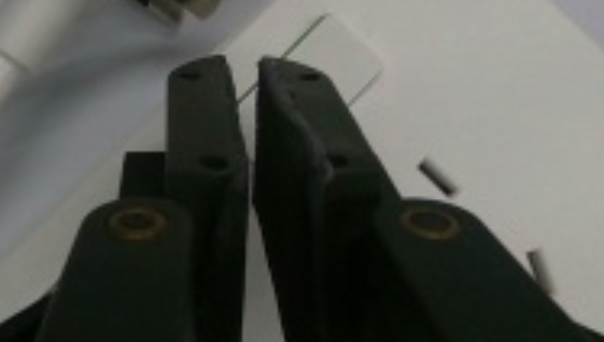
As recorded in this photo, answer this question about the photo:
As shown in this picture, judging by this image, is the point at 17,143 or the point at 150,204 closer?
the point at 150,204

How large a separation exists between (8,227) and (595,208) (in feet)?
0.354

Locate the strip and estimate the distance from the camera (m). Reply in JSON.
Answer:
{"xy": [544, 114], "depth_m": 0.134}

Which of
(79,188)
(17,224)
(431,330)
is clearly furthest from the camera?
(17,224)

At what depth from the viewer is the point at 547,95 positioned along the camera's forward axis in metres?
0.135

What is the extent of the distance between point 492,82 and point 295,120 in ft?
0.189

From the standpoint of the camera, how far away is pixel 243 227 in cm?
8.2

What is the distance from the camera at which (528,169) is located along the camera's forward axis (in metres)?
0.131

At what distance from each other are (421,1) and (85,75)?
0.219ft

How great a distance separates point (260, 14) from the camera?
4.85 inches

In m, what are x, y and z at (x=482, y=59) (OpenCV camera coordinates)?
(0.032, -0.020, 0.132)

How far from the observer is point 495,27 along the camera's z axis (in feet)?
0.440

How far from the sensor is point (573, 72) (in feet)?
0.449

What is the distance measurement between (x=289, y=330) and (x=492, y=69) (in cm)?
6.9

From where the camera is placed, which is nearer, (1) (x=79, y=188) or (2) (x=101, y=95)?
(1) (x=79, y=188)

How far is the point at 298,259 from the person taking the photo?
0.085 meters

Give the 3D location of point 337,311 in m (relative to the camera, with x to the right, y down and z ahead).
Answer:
(0.004, 0.016, 0.083)

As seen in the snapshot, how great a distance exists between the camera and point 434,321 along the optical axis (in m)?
0.064
